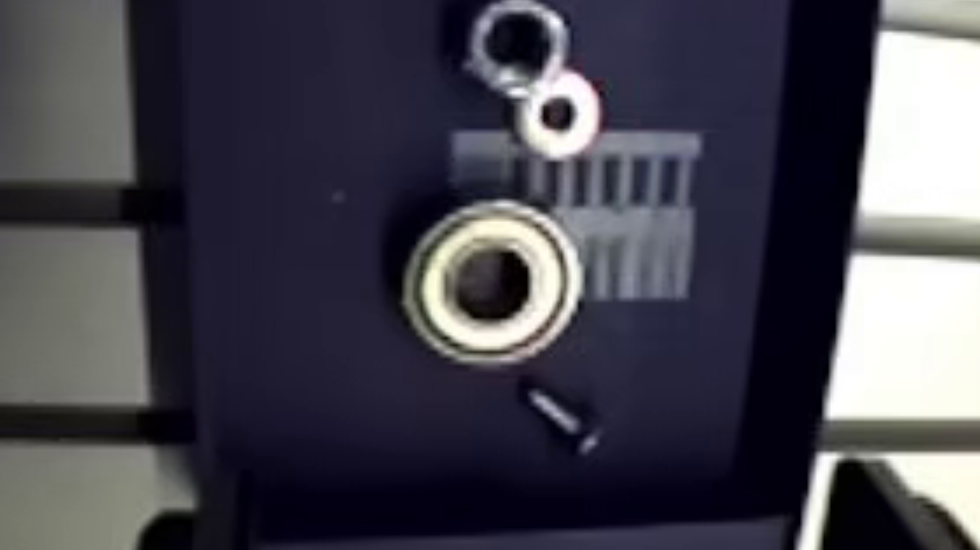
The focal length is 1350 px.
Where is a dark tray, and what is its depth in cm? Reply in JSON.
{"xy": [421, 492], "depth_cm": 28.7}
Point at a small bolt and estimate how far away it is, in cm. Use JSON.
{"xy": [575, 429], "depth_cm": 27.5}
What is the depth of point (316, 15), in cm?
24.4
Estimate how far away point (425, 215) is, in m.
0.262
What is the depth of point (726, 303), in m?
0.273
